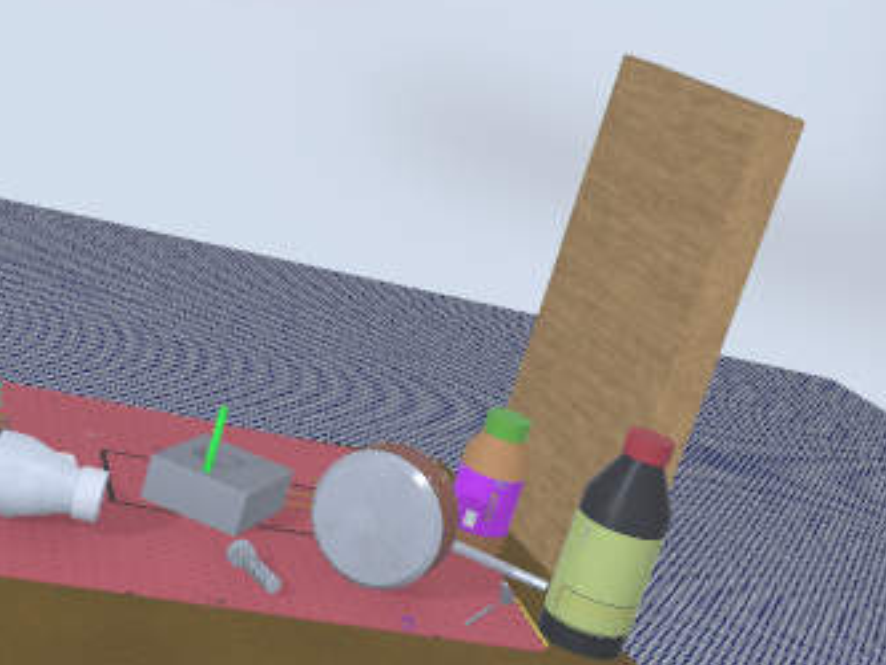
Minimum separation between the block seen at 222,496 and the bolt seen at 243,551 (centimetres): 4 cm
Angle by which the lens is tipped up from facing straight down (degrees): 77°
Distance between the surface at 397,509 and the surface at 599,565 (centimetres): 12 cm
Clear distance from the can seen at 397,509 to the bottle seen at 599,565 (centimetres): 7 cm
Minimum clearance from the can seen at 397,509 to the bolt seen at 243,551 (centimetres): 4 cm
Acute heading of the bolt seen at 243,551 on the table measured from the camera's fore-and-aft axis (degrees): 38°
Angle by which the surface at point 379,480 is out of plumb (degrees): 0°
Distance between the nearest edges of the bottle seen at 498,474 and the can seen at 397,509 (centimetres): 9 cm
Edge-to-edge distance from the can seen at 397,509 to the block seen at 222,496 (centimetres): 4 cm
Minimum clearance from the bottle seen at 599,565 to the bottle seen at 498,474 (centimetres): 8 cm
